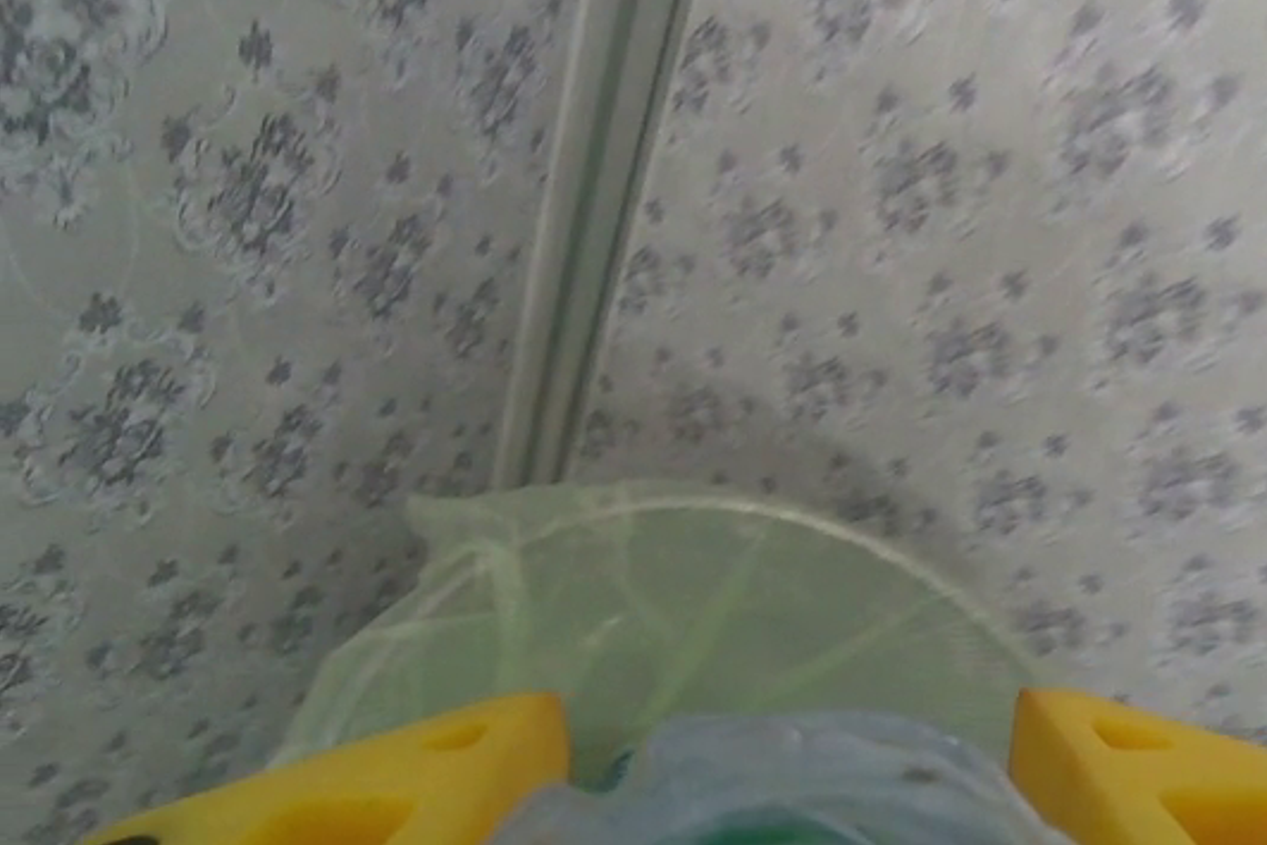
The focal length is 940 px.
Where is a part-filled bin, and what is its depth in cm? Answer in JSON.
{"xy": [717, 559], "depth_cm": 36.5}
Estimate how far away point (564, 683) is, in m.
0.380
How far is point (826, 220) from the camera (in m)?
0.439
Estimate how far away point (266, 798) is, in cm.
6.9
